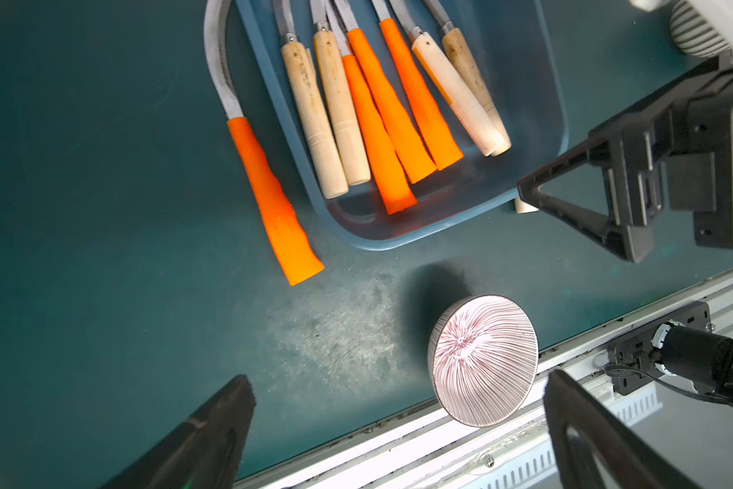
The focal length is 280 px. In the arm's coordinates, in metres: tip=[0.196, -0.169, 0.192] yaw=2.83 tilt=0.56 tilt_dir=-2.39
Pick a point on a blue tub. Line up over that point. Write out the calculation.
Blue tub: pixel (501, 24)
Spot straight below the gripper: (334, 299)
Gap right in the picture ≈ 0.155 m
Gap up in the picture ≈ 0.246 m
Picture right, in the arm's axes = (cos(yaw), sin(yaw)) = (cos(2.83), sin(2.83)) = (-0.952, 0.307)
Picture up, in the arm's axes = (-sin(yaw), cos(yaw)) = (-0.307, -0.952)
Move = gap right × picture right + gap up × picture up = 0.155 × (-0.952, 0.307) + 0.246 × (-0.307, -0.952) = (-0.223, -0.187) m
Goal = tip + move = (0.196, -0.169) + (-0.223, -0.187) = (-0.027, -0.356) m
Distance to move = √((-0.223)² + (-0.187)²) = 0.291 m
Lined up already (within 0.02 m)? 0.291 ≥ 0.02, so no
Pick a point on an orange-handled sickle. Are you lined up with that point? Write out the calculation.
Orange-handled sickle: pixel (446, 153)
Spot straight below the gripper: (334, 299)
Gap right in the picture ≈ 0.107 m
Gap up in the picture ≈ 0.133 m
Picture right, in the arm's axes = (cos(yaw), sin(yaw)) = (cos(2.83), sin(2.83)) = (-0.952, 0.307)
Picture up, in the arm's axes = (-sin(yaw), cos(yaw)) = (-0.307, -0.952)
Move = gap right × picture right + gap up × picture up = 0.107 × (-0.952, 0.307) + 0.133 × (-0.307, -0.952) = (-0.143, -0.094) m
Goal = tip + move = (0.196, -0.169) + (-0.143, -0.094) = (0.053, -0.263) m
Distance to move = √((-0.143)² + (-0.094)²) = 0.171 m
Lined up (within 0.02 m)? 0.171 ≥ 0.02, so no
